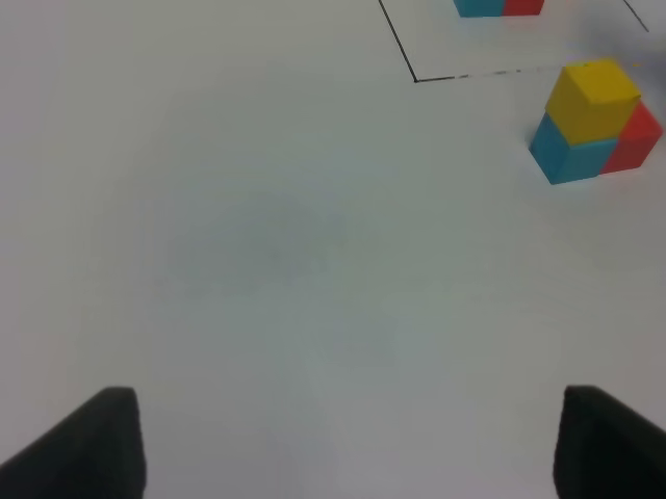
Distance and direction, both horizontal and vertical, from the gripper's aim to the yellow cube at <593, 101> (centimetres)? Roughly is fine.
right: 16 cm, up: 1 cm
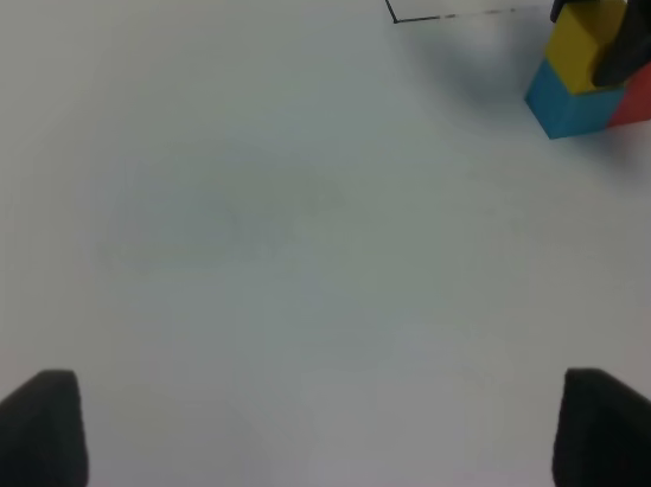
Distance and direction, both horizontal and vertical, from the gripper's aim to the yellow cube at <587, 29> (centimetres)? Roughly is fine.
right: 16 cm, up: 1 cm
